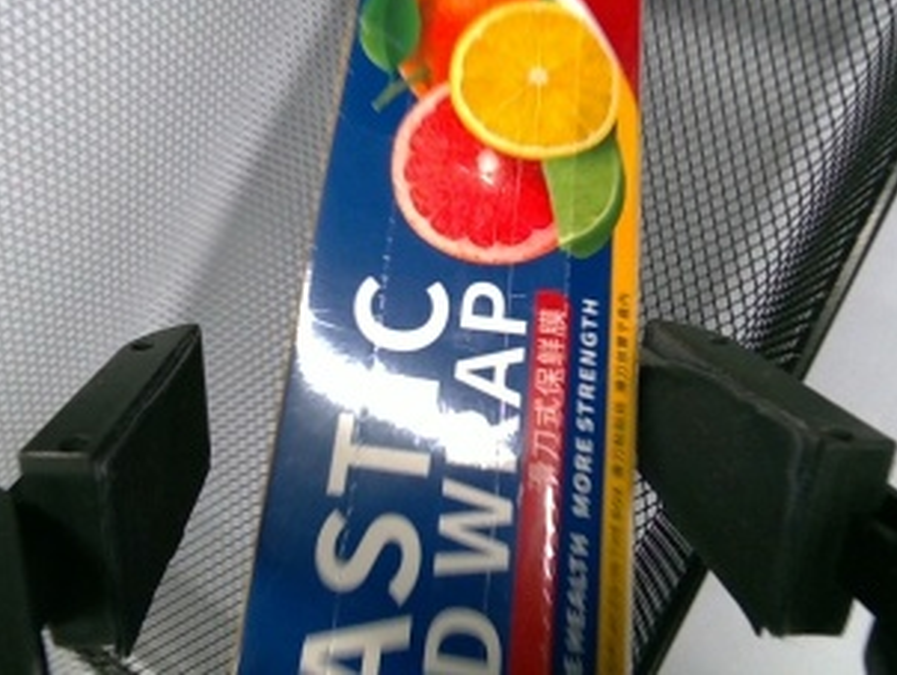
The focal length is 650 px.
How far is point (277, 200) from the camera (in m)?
0.23
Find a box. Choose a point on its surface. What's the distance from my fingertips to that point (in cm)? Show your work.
Where the fingertips would meet: at (418, 355), depth ≈ 11.2 cm
Box: at (491, 60), depth ≈ 10.9 cm
Forward = object depth − fingertip depth = 10.9 − 11.2 = -0.3 cm
Right of the fingertips ≈ 1.2 cm
Down from the fingertips ≈ -5.0 cm
Total distance = √(forward² + right² + down²) = √((-0.3)² + 1.2² + (-5.0)²) = 5.2 cm
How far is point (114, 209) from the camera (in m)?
0.24
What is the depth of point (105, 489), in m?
0.07
